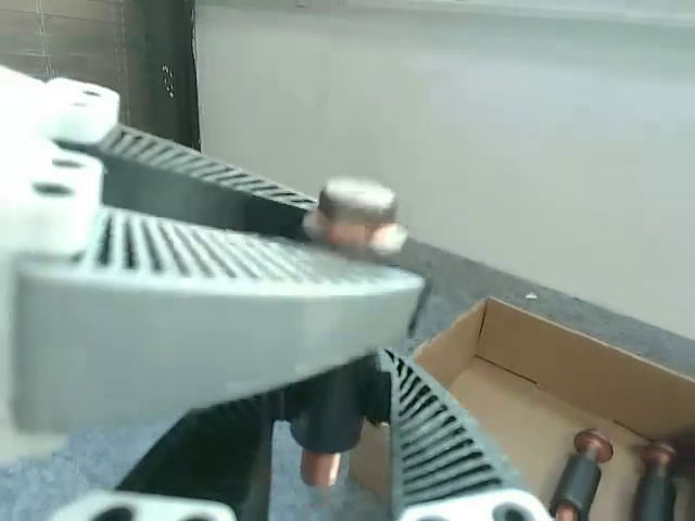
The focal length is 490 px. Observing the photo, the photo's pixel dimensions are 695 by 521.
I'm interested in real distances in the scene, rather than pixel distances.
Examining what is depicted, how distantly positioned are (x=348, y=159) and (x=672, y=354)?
38.4 cm

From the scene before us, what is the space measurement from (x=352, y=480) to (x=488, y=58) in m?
0.377

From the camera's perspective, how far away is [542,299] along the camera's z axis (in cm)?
46.4

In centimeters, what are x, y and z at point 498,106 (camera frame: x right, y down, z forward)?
(13.0, -14.4, 45.8)

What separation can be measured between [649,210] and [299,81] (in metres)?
0.408

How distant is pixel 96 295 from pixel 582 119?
17.47 inches

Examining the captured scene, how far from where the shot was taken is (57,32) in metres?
0.568

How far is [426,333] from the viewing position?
15.78 inches

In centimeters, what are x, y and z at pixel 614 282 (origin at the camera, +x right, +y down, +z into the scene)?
(23.0, 2.0, 44.5)

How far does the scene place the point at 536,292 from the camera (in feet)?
1.556

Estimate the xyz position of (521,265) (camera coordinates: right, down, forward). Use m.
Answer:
(0.163, 0.004, 0.494)

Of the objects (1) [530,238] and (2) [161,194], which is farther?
(1) [530,238]

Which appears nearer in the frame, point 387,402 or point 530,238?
point 387,402

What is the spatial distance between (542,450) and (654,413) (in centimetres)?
7.4

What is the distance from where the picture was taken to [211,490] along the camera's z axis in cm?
7.7

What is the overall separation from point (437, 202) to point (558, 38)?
0.191 meters

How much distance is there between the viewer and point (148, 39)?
64.7 centimetres

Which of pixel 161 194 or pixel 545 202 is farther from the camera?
pixel 545 202

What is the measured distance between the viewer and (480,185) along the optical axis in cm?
49.4

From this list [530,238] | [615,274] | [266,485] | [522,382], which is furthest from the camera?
[530,238]

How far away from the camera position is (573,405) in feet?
1.092

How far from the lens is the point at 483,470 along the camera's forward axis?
83 mm

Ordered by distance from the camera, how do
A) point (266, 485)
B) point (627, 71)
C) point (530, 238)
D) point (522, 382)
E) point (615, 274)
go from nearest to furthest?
point (266, 485)
point (522, 382)
point (627, 71)
point (615, 274)
point (530, 238)
